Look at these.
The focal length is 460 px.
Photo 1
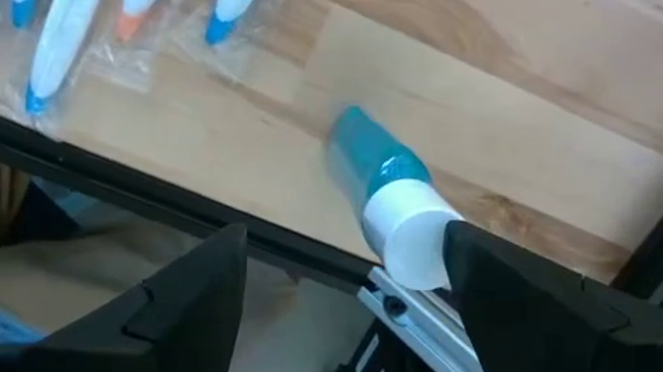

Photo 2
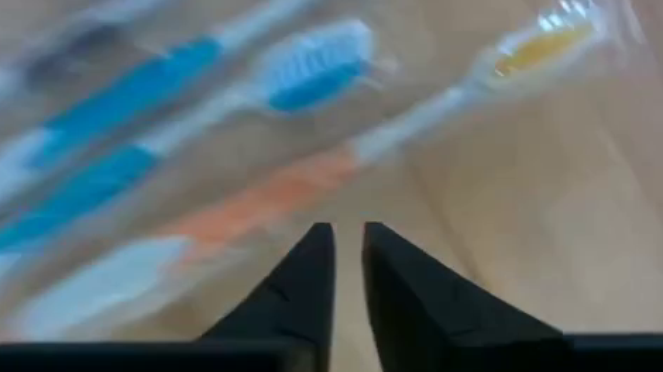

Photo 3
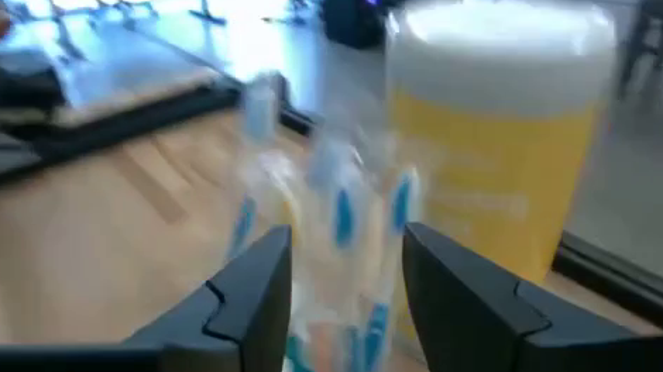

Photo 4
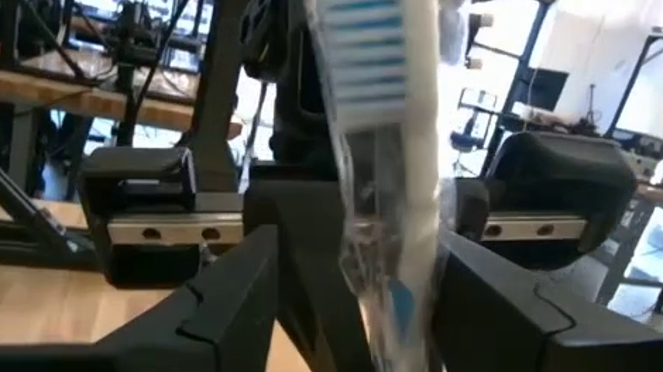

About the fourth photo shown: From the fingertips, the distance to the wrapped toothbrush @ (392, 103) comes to 3.9 cm.
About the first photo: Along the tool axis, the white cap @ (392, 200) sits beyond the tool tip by 1.5 cm.
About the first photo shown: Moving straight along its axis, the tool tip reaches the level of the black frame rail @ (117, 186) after 9.7 cm.
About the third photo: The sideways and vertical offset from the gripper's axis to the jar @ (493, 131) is 6.8 cm to the right and 0.1 cm up.
